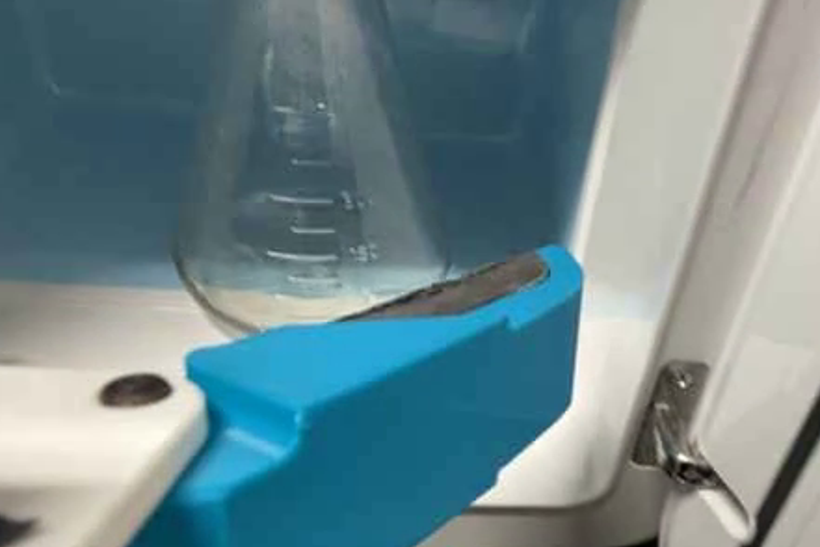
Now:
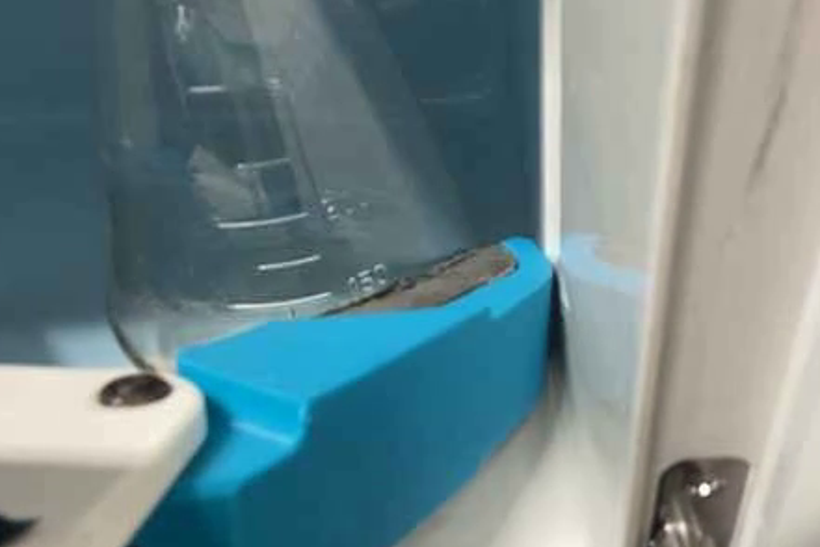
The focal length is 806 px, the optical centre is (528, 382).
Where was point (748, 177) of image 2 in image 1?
[735, 203]
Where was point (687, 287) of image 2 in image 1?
[696, 256]
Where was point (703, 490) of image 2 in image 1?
[682, 384]
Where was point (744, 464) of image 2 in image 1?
[707, 367]
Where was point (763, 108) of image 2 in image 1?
[746, 172]
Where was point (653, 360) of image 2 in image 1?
[671, 295]
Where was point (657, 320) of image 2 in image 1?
[678, 273]
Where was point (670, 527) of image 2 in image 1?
[659, 406]
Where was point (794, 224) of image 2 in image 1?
[754, 228]
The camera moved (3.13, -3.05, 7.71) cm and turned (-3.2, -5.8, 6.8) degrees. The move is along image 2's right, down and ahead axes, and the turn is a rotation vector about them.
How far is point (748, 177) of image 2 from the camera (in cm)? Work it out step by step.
In image 1: (735, 203)
Lens distortion: small
Without the rotation = (735, 203) rotated by (3.2, 5.8, -6.8) degrees = (802, 119)
Disparity in y = 119 - 177 = -58 px
Pixels from centre = 119 - 382 = -263 px
Depth = (focal length * move down - pixels from centre * move ahead) / disparity = (806 * (-3.05) - (-263) * 7.71) / (-58) = (-2458.3 - (-2027.73)) / (-58) = -430.57 / (-58) = 7.4 cm
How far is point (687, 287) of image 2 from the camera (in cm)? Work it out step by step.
In image 1: (696, 256)
Lens distortion: small
Without the rotation = (696, 256) rotated by (3.2, 5.8, -6.8) degrees = (766, 181)
Disparity in y = 181 - 287 = -106 px
Pixels from centre = 181 - 382 = -201 px
Depth = (focal length * move down - pixels from centre * move ahead) / disparity = (806 * (-3.05) - (-201) * 7.71) / (-106) = (-2458.3 - (-1549.71)) / (-106) = -908.59 / (-106) = 8.6 cm
